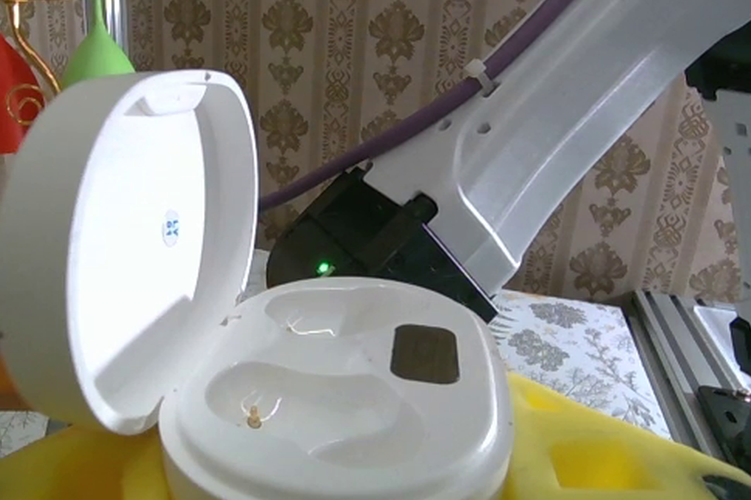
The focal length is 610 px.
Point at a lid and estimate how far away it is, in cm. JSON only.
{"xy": [127, 219], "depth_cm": 7.6}
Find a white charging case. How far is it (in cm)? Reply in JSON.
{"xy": [330, 412], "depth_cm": 6.7}
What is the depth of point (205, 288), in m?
0.100
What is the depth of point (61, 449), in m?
0.068
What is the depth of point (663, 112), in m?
0.687
